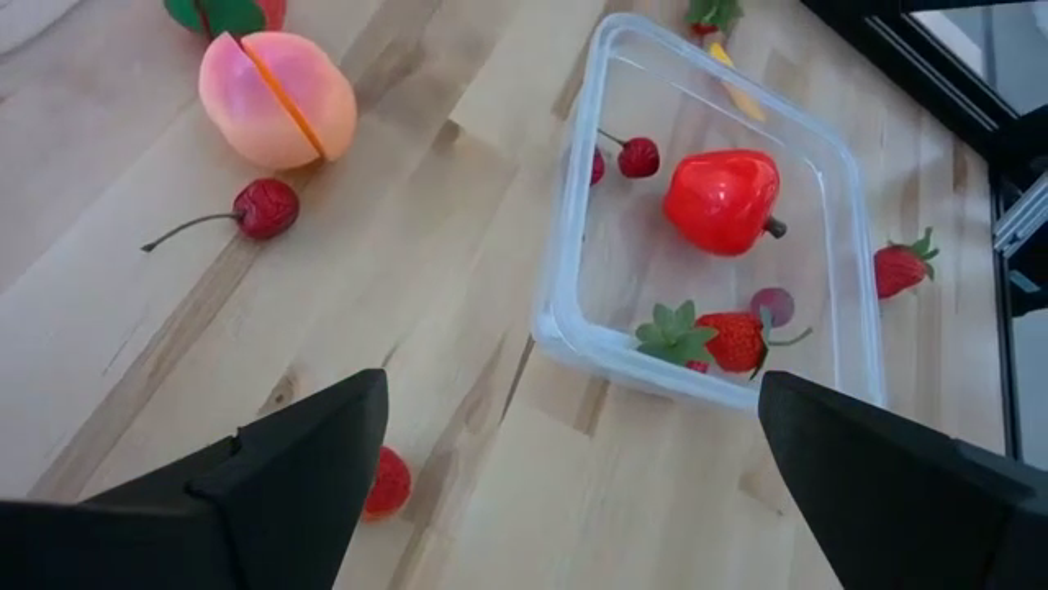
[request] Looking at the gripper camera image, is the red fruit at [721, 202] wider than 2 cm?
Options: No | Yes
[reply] Yes
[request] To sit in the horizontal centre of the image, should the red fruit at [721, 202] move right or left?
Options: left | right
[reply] left
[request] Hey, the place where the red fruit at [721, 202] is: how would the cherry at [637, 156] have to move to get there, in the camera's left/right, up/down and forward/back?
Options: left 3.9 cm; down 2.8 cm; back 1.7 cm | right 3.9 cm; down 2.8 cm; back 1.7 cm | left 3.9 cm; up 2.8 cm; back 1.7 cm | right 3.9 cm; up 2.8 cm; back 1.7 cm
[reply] right 3.9 cm; down 2.8 cm; back 1.7 cm
